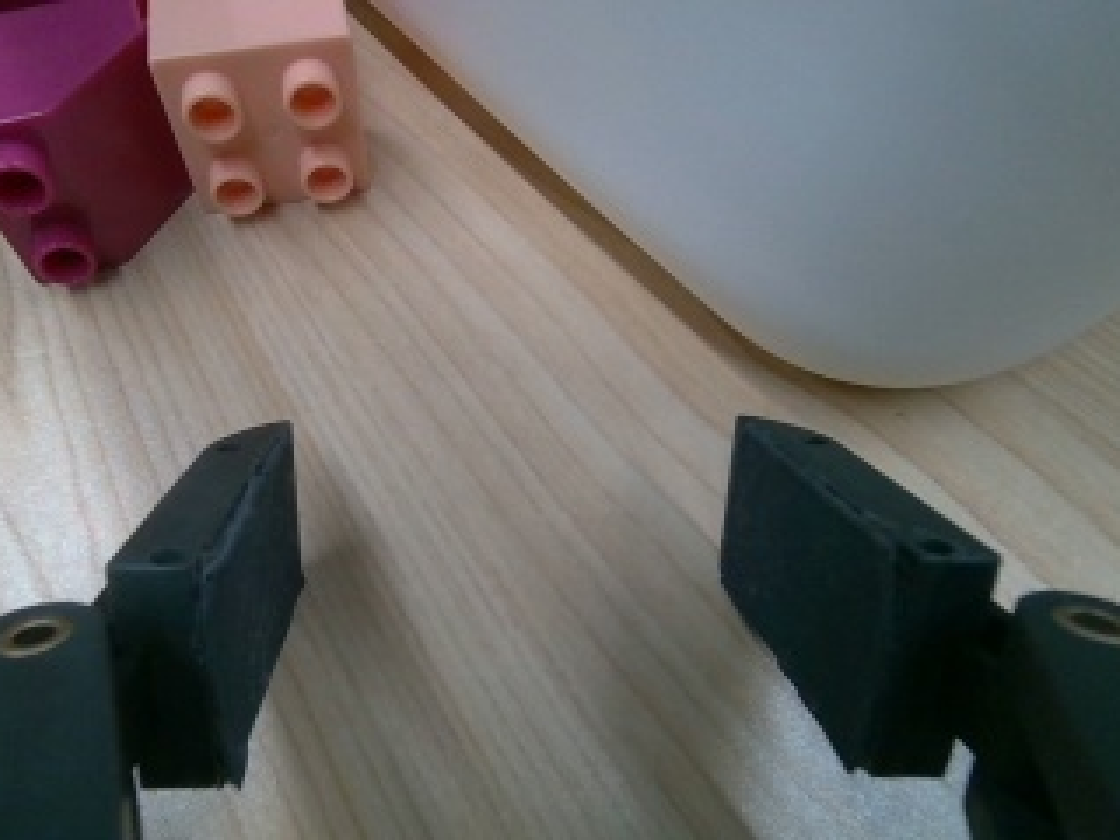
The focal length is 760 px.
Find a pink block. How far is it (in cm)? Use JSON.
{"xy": [246, 57], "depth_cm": 11.7}
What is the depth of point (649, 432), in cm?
11.9
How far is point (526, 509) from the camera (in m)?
0.11
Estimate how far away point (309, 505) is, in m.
0.11
